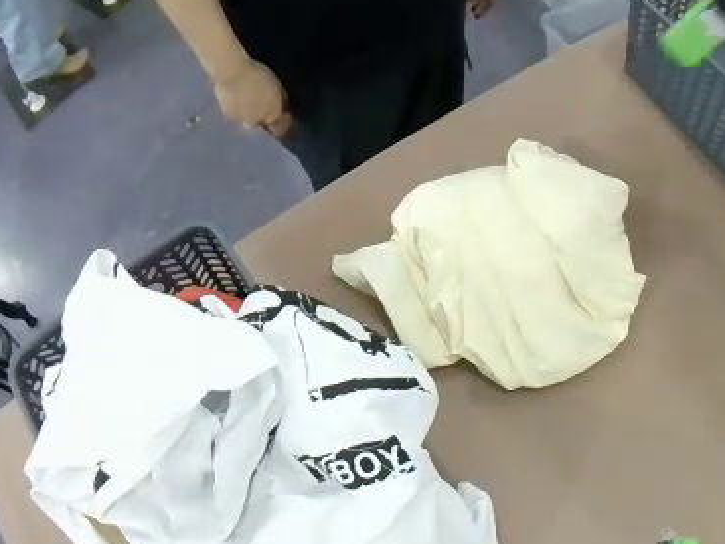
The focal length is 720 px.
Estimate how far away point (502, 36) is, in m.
1.85
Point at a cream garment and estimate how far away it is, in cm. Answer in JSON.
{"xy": [504, 272], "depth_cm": 60.0}
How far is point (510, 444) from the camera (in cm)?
61.2
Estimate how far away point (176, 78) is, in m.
1.91
